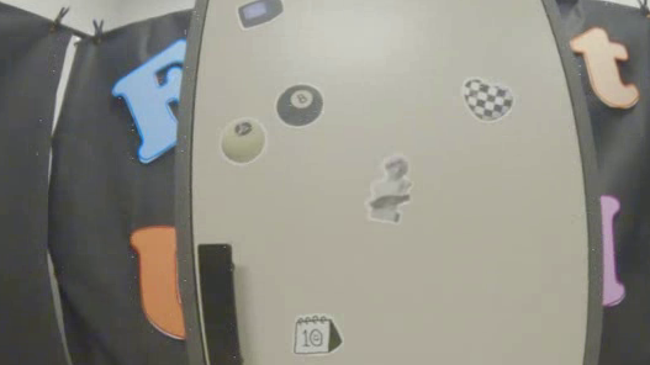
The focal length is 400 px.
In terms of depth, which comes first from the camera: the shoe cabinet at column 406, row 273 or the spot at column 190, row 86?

the shoe cabinet at column 406, row 273

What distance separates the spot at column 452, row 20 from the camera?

36.0 cm

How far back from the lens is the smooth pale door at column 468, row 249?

32.0 cm

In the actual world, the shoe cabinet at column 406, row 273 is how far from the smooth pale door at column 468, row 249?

5.7 cm

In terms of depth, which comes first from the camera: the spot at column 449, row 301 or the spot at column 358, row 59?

the spot at column 449, row 301

